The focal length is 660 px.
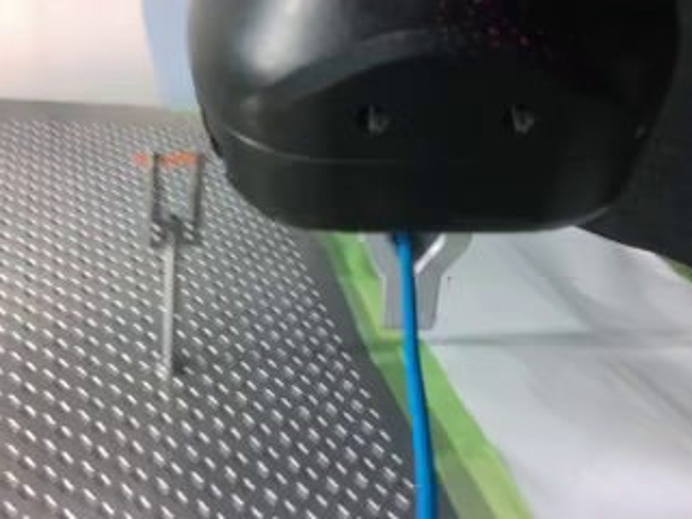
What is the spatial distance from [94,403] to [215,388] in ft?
0.255

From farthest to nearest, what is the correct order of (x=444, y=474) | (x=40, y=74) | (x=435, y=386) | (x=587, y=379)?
(x=40, y=74) > (x=587, y=379) > (x=435, y=386) > (x=444, y=474)

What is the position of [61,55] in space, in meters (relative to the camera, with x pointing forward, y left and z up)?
(1.049, 0.443, 0.318)

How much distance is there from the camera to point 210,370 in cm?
47.3

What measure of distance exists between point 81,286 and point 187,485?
0.682 ft

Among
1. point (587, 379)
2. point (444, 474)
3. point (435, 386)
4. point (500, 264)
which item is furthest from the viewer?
point (500, 264)

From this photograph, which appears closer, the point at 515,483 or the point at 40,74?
the point at 515,483

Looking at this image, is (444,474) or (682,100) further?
(682,100)

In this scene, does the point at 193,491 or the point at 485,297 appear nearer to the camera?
the point at 193,491

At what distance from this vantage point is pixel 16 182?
628 mm

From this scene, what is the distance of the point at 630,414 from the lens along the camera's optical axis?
525 mm

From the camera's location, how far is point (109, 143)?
0.726 metres

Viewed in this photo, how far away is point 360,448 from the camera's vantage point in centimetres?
43.6

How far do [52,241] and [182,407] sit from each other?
21.8 cm

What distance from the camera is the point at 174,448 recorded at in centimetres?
40.9

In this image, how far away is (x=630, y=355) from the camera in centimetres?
60.1

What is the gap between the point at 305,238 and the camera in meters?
0.640

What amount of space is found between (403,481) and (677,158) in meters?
0.526

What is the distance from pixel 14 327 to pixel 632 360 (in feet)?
1.686

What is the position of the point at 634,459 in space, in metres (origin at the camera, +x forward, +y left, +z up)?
(0.480, -0.214, -0.148)

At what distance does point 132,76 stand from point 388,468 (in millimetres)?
834

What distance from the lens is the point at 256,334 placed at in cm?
51.2

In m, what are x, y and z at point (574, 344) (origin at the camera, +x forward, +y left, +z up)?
(0.591, -0.207, -0.078)
